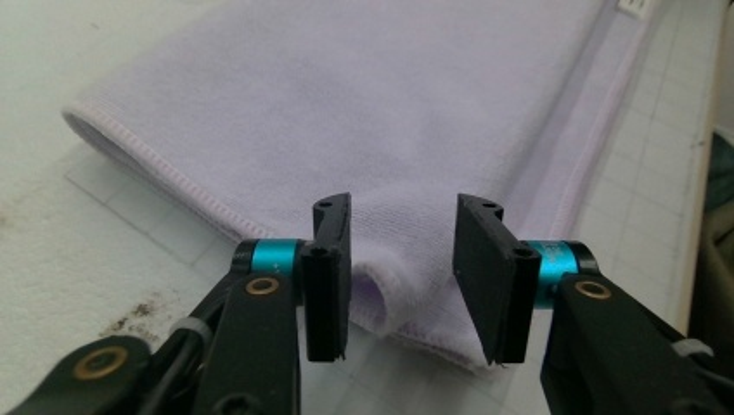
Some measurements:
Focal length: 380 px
<question>Distance from camera to the point at (307, 196): does it exceed 30 cm? Reply YES or NO.</question>
<answer>NO</answer>
<question>Estimate the distance that separates the towel near (373, 111) and the mat near (78, 251). Answer in centimetres. Round it. Leave out the unit.</question>
<answer>13</answer>
<question>I want to know how far the point at (705, 108) is from the point at (177, 116). Answer in centimetres. Round it. Leave out the unit.</question>
<answer>28</answer>
<question>Checking: how far is the mat near (78, 251) from my camera right now? Answer in centimetres. Round it. Leave out the unit.</question>
<answer>14</answer>
